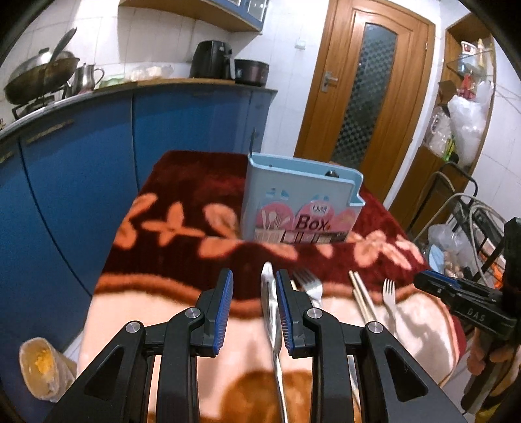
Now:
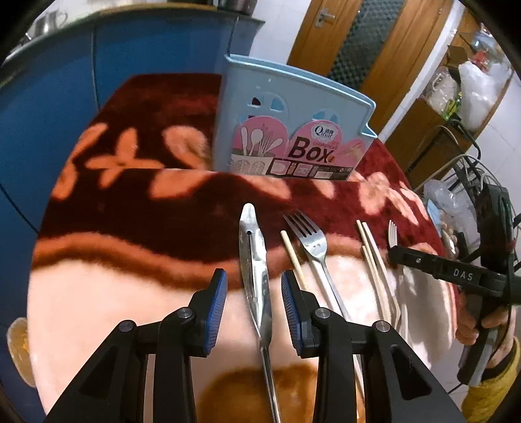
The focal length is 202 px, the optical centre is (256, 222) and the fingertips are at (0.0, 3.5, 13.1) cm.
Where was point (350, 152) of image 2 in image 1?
[343, 220]
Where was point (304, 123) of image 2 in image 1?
[304, 204]
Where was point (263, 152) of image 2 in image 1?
[278, 226]
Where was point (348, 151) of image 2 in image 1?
[341, 220]
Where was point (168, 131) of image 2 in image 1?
[207, 208]
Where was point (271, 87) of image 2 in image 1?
[280, 182]
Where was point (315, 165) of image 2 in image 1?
[316, 233]
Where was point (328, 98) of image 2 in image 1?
[320, 185]
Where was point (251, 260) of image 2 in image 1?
[268, 299]
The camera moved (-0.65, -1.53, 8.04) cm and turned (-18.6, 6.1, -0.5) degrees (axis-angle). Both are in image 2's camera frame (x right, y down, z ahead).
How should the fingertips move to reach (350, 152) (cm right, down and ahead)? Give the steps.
In image 1: (343, 220)
Lens distortion: too large to triangulate
Depth ≈ 20.9 cm
Right of the camera ≈ 11.1 cm
Down from the camera ≈ -8.3 cm
From the fingertips = (right, down, depth) - fingertips = (11.1, -8.3, 20.9) - (0.0, 3.5, 13.1) = (11.1, -11.8, 7.8) cm
If I closed now, would that point be between the fingertips? no
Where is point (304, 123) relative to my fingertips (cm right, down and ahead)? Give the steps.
In image 1: (304, 204)
Lens distortion: too large to triangulate
Depth ≈ 16.5 cm
Right of the camera ≈ 4.4 cm
Down from the camera ≈ -9.1 cm
From the fingertips = (right, down, depth) - fingertips = (4.4, -9.1, 16.5) - (0.0, 3.5, 13.1) = (4.4, -12.6, 3.4) cm
If I closed now, would that point be between the fingertips? no
